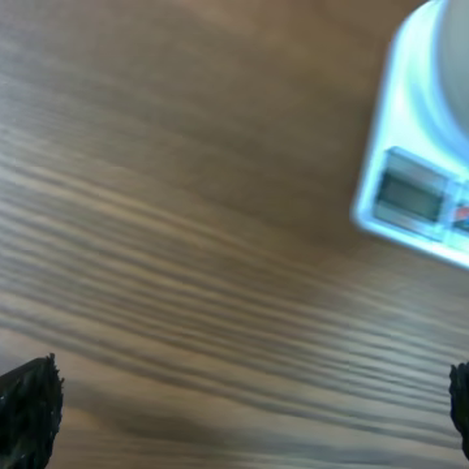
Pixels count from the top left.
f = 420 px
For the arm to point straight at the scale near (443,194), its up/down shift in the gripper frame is 4 centimetres down.
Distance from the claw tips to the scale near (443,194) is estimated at 28 centimetres.
